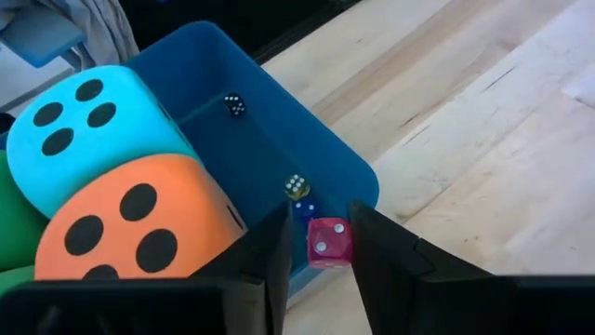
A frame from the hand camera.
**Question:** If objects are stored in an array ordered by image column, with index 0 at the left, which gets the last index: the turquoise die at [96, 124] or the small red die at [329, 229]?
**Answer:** the small red die

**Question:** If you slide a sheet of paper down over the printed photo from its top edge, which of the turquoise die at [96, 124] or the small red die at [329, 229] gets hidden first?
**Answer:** the turquoise die

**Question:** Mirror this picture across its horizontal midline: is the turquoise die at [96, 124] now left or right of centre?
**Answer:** left

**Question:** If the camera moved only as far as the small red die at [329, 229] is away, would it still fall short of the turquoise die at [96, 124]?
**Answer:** yes

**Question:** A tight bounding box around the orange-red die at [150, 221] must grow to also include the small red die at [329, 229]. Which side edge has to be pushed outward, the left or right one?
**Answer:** right

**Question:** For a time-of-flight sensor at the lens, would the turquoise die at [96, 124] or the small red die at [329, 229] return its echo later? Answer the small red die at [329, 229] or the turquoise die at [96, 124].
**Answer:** the turquoise die

